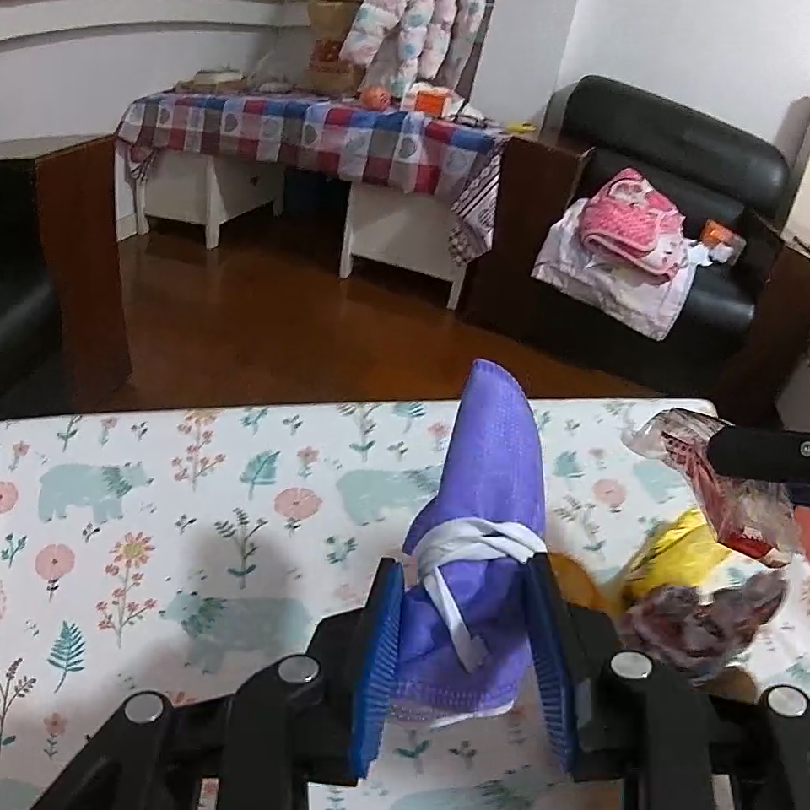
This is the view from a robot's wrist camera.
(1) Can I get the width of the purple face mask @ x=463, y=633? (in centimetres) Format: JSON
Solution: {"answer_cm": 3.5}
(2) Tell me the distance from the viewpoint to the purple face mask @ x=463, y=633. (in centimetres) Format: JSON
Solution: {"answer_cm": 11.0}
